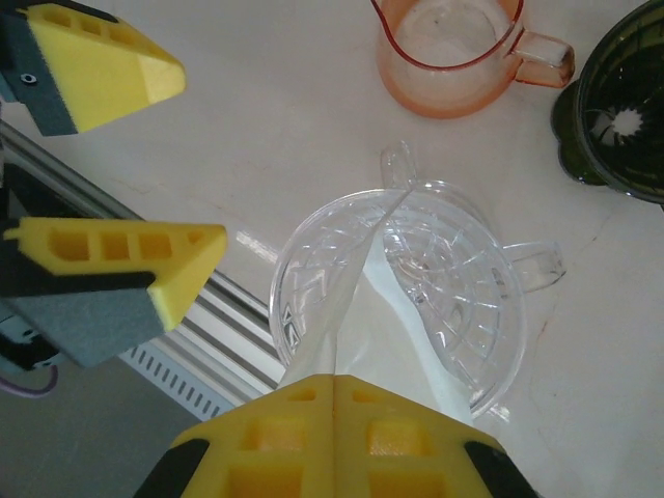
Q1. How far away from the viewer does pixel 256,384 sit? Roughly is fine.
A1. Approx. 40 cm

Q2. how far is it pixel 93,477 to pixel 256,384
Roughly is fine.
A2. Approx. 26 cm

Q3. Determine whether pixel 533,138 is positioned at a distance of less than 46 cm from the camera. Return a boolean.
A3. True

